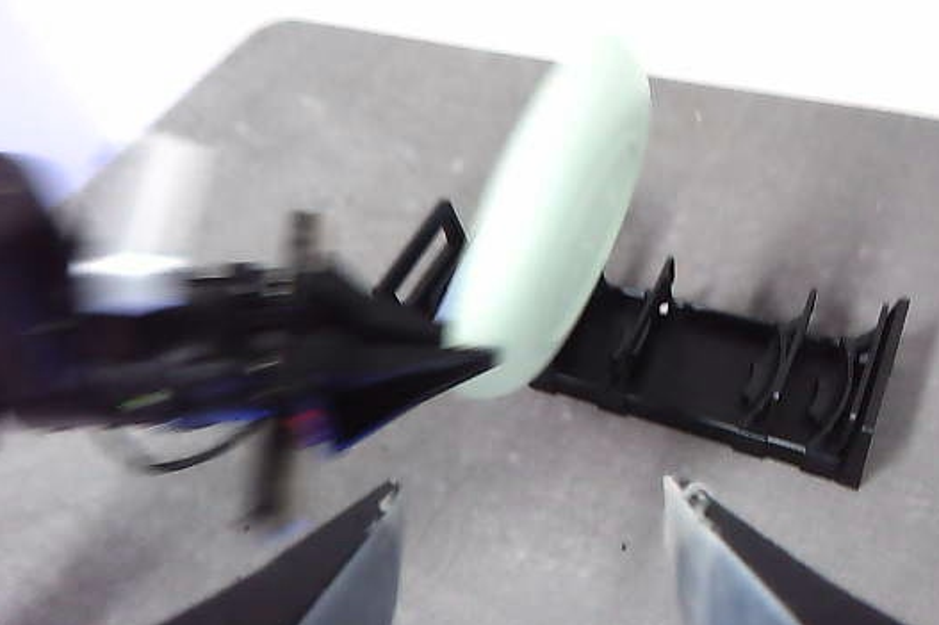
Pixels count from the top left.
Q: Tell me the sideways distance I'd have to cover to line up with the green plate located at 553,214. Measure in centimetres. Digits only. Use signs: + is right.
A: 0.3
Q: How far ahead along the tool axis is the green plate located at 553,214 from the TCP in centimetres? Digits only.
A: 28.0
